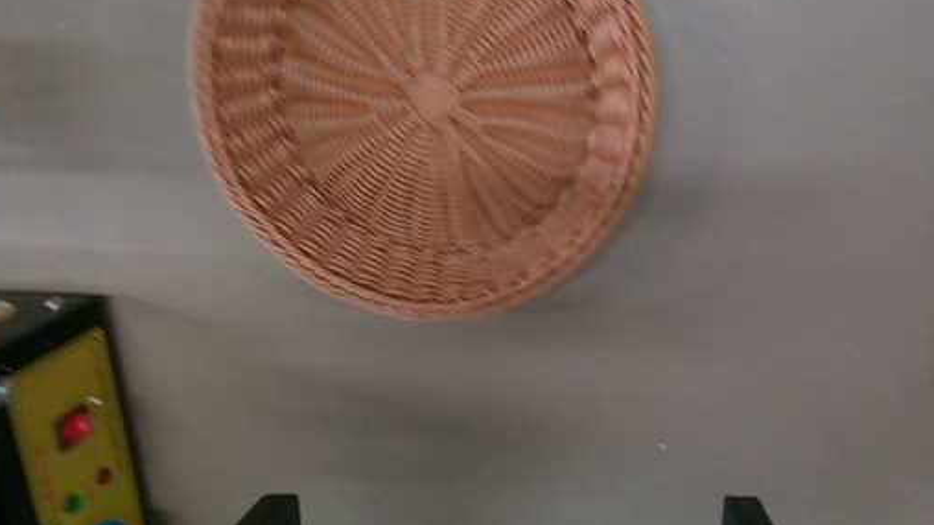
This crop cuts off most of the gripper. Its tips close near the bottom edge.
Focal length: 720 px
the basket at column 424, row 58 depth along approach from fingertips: 13.6 in
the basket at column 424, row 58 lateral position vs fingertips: Left 3.3 in
